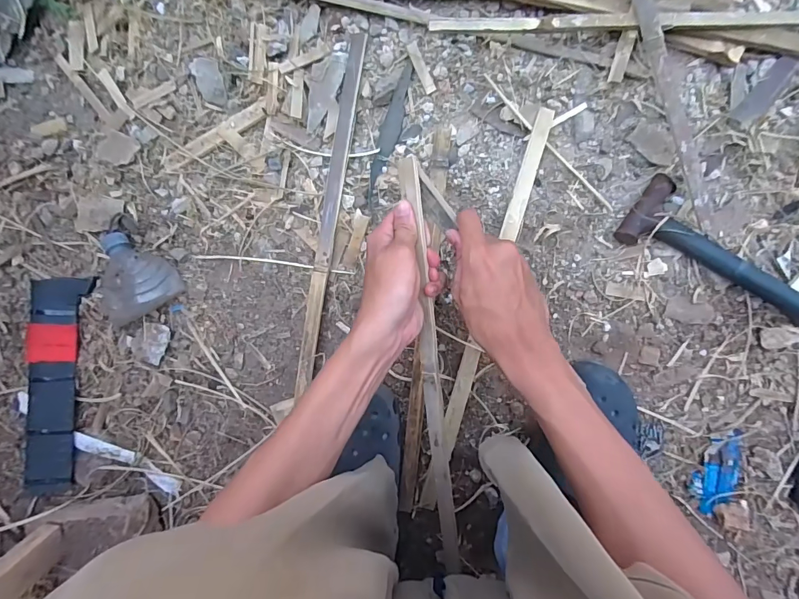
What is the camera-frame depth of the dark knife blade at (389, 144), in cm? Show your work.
Edge pixels: (412, 68), (366, 199)
Actual size across the view ≈ 17.5 cm
Apparent size = √((412 - 366)² + (199 - 68)²) = 139 px
Focal length ≈ 410 px
Distance from the camera = focal length · actual size / apparent size = 410 · 17.5 / 139 = 51.6 cm
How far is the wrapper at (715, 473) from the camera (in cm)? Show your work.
Edge pixels: (741, 433), (698, 510)
Actual size across the view ≈ 11.1 cm
Apparent size = √((741 - 698)² + (510 - 433)²) = 88 px
Distance from the camera = focal length · actual size / apparent size = 410 · 11.1 / 88 = 51.7 cm
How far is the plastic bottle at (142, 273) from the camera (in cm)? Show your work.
Edge pixels: (121, 231), (121, 326)
Actual size across the view ≈ 13.0 cm
Apparent size = 326 - 231 = 95 px
Distance from the camera = focal length · actual size / apparent size = 410 · 13.0 / 95 = 56.1 cm
